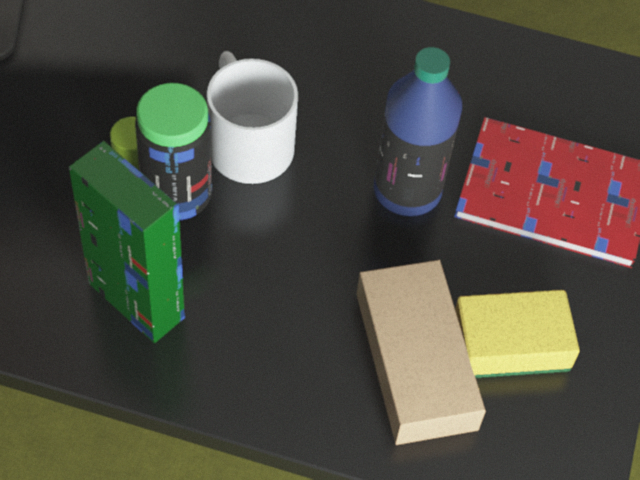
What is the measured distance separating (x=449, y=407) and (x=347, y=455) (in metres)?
0.10

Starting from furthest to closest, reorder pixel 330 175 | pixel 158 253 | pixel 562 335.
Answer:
1. pixel 330 175
2. pixel 562 335
3. pixel 158 253

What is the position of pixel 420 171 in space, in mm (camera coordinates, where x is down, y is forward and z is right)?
(-64, 1281, 94)

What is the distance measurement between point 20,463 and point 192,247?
2.470ft

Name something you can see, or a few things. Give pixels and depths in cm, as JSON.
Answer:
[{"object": "mug", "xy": [251, 106], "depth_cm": 138.6}, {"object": "bottle", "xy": [418, 136], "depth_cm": 123.6}]

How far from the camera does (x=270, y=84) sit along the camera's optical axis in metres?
1.35

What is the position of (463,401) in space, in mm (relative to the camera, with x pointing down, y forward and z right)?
(141, 1195, 125)

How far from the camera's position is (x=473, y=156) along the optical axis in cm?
137.4

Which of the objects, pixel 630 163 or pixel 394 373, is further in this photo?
pixel 630 163

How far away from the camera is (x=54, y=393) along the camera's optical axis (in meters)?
1.23

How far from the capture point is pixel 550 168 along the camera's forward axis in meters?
1.37

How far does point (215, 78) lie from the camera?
1.31 metres

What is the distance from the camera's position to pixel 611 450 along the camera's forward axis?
1224 millimetres

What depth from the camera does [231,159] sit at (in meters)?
1.33

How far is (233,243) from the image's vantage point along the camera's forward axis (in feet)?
4.32

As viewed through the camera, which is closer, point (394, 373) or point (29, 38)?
point (394, 373)

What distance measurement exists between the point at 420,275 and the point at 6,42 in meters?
0.51

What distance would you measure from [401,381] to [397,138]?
223 millimetres
